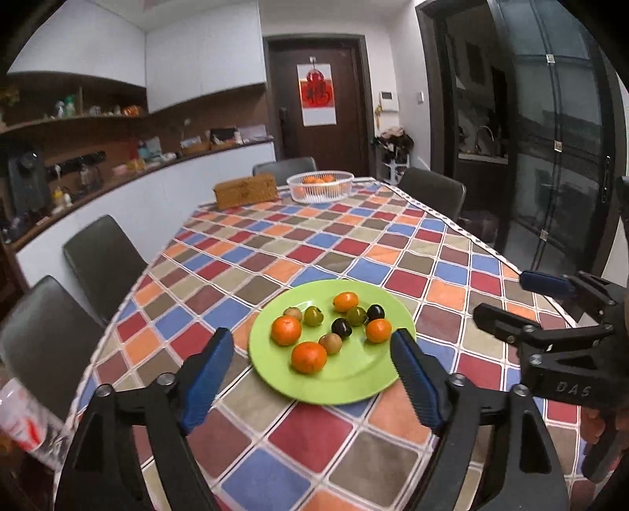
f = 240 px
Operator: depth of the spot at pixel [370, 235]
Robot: 22.9 in
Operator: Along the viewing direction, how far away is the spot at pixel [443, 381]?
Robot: 3.0 in
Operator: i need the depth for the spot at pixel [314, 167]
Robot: 50.3 in
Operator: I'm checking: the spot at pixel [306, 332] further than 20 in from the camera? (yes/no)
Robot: No
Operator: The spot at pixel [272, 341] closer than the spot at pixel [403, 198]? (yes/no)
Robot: Yes
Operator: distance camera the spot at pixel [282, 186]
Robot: 47.8 in
